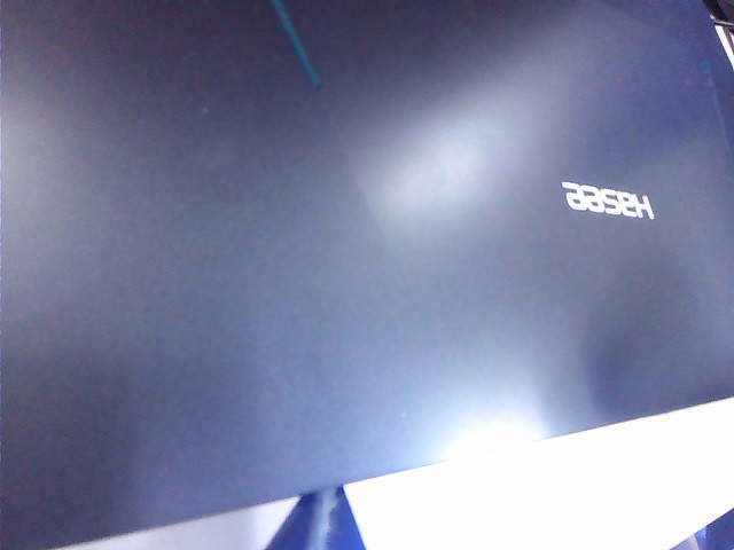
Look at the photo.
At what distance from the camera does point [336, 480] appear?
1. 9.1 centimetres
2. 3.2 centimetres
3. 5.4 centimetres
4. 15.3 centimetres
1.
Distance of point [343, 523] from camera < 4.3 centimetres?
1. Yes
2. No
2.
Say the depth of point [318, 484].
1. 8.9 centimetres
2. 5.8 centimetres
1.
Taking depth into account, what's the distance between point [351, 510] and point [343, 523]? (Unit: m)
0.003 metres
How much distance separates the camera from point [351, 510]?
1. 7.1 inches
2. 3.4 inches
2.
